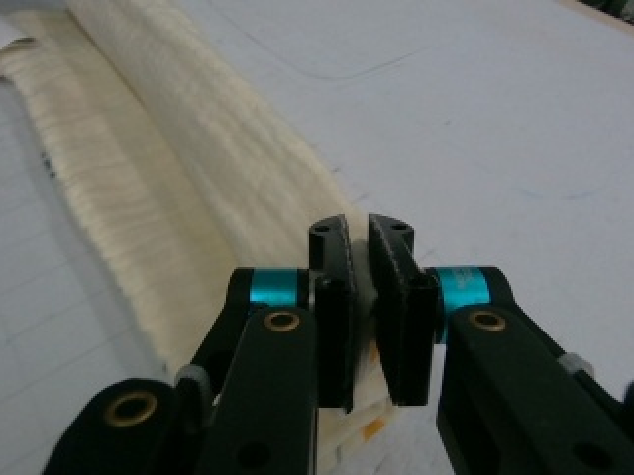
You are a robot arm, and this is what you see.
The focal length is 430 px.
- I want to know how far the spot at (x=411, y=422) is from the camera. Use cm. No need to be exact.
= 13
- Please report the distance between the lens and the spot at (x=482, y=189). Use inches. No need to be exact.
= 8
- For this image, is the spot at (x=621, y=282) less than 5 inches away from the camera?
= No.
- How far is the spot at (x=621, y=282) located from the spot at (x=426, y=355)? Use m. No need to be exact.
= 0.14
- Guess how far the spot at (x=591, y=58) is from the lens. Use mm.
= 281
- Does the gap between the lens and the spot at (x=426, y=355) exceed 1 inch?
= Yes.
